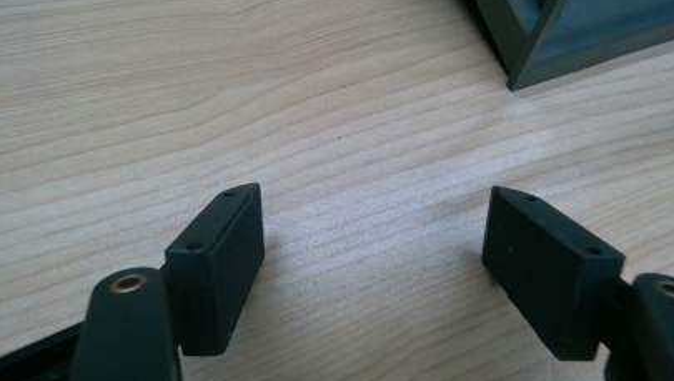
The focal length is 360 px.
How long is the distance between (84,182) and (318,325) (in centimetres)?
9.2

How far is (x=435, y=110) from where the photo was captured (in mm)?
137

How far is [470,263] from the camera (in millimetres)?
109

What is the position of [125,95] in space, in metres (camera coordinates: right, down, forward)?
(-0.082, -0.037, 0.140)

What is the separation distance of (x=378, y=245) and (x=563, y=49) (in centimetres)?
10.2

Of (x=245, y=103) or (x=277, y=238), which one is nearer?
(x=277, y=238)

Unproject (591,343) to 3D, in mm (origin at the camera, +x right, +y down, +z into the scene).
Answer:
(47, 28, 66)

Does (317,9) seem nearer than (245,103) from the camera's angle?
No

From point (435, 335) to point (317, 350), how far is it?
33mm

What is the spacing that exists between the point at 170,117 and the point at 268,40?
54 mm

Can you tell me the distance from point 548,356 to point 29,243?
0.508 feet

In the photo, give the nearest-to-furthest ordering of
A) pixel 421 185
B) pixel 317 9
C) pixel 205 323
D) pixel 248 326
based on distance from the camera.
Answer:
pixel 205 323
pixel 248 326
pixel 421 185
pixel 317 9

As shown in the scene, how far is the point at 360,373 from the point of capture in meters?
0.095

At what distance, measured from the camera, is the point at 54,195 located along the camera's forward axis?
119 mm

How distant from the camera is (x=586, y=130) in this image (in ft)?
0.433

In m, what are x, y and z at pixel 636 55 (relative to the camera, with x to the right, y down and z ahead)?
(0.127, -0.057, 0.151)

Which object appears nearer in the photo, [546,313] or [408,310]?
[546,313]

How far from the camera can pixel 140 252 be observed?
11.0 cm

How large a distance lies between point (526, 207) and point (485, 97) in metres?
0.074

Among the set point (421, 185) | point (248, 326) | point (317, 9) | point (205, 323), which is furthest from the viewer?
point (317, 9)

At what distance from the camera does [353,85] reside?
0.143 m

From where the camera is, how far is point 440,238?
0.112 metres

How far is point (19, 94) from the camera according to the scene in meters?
0.140
